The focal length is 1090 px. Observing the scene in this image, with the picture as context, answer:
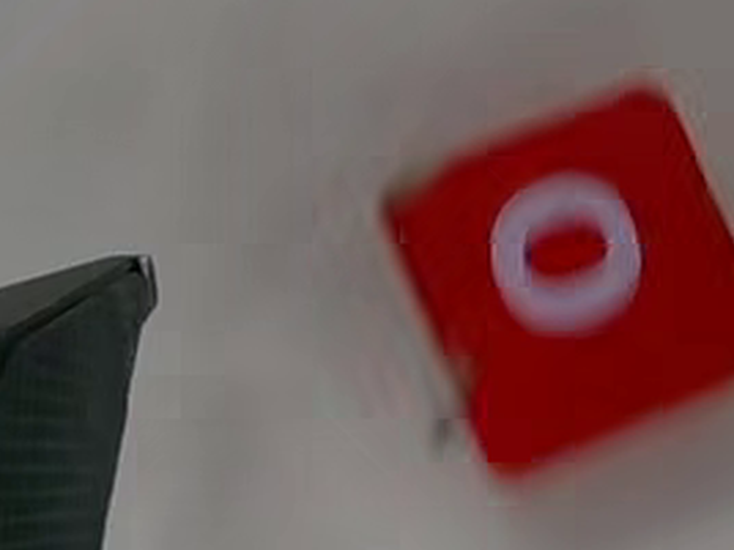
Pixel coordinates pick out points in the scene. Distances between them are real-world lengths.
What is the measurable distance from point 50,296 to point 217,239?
0.143 feet

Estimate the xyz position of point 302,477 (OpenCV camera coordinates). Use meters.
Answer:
(-0.007, 0.023, 0.127)

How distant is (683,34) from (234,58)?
0.181 ft

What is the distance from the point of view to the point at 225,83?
0.434 ft

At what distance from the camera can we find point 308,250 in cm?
13.1

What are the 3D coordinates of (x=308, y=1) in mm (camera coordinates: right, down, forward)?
(-7, -33, 131)

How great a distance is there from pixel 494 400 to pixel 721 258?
0.027 metres

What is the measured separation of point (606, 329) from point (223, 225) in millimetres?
49

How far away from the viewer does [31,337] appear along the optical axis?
3.12 inches

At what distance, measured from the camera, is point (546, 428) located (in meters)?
0.107

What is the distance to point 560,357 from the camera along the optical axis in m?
0.107

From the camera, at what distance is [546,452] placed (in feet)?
0.351

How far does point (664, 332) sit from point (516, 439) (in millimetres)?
18

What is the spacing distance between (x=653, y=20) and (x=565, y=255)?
38mm

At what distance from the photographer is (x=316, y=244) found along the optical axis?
0.430ft

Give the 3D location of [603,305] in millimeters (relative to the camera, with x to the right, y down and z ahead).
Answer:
(24, 3, 107)

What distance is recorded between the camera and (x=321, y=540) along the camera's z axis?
12.6 centimetres

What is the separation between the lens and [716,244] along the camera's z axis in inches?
4.23
